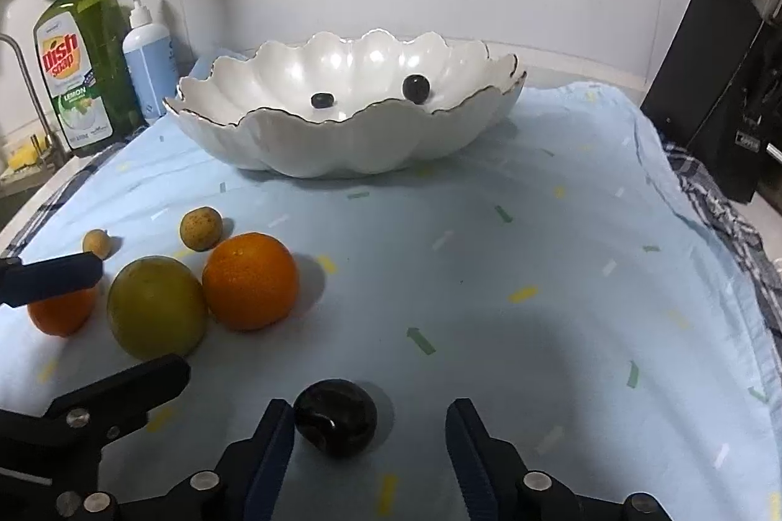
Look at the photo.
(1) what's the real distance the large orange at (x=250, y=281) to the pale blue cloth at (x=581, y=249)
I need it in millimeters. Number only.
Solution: 176
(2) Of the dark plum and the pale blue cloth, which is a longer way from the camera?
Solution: pale blue cloth
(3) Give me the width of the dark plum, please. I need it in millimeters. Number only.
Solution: 29
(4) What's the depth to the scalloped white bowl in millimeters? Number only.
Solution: 200
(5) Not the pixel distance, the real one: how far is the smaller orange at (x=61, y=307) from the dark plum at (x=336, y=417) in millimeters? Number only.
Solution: 166
